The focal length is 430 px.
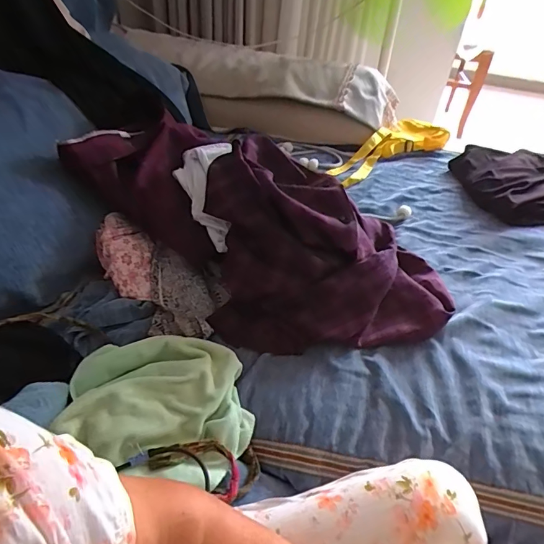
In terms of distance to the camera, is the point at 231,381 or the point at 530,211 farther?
the point at 530,211

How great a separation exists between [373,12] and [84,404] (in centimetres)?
142.5

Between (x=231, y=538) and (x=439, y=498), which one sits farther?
(x=439, y=498)

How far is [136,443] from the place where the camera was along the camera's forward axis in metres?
0.476

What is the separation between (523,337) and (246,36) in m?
1.503

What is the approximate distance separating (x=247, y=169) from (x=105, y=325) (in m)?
0.299

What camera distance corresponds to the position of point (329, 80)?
1145 millimetres

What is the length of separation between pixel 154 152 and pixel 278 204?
26.0 centimetres

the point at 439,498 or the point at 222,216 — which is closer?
the point at 439,498

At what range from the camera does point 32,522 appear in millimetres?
216

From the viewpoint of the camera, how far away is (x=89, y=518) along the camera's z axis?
0.850 ft

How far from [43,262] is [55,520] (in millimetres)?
455

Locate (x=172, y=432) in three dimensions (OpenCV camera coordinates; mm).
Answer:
(-113, 184, 495)

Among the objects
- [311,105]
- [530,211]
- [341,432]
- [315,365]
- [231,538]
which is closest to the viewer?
[231,538]

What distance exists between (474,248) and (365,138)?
399 mm

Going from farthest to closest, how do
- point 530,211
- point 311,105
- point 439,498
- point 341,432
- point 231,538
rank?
point 311,105
point 530,211
point 341,432
point 439,498
point 231,538

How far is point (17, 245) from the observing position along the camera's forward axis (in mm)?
587

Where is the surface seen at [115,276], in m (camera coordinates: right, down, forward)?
(-0.232, 0.007, 0.642)

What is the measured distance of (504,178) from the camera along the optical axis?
0.928 m

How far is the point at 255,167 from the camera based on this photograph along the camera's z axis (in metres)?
0.622

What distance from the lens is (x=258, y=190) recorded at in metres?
0.589

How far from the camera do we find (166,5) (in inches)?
79.02

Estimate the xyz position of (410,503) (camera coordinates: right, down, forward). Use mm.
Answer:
(123, 206, 381)
